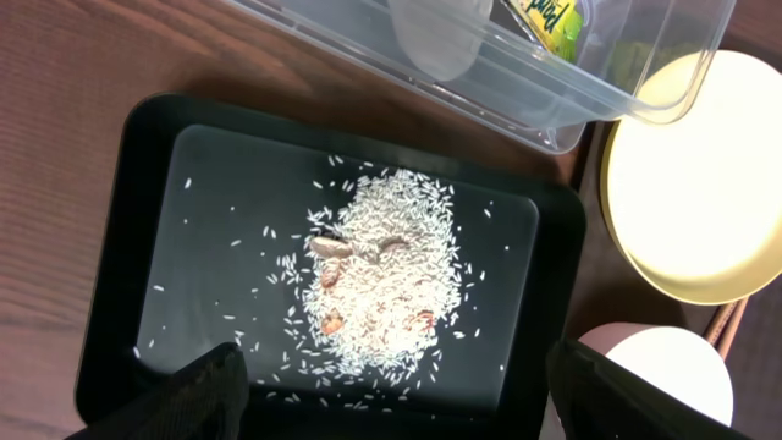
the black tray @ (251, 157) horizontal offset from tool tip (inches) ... 4 left
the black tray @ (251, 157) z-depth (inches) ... 10
